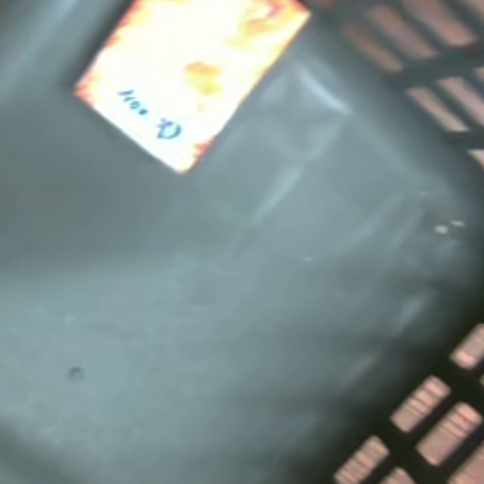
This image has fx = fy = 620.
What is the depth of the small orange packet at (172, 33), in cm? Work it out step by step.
True size ≈ 5.5 cm
Endpoints: (131, 1), (248, 92)
Size in pixels = √((248 − 131)² + (92 − 1)²) = 148 px
Distance = focal length × true size / size in pixels = 620 × 5.5 / 148 = 23.0 cm
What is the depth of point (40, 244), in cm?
27.0
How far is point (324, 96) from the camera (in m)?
0.26
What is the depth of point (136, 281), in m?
0.28
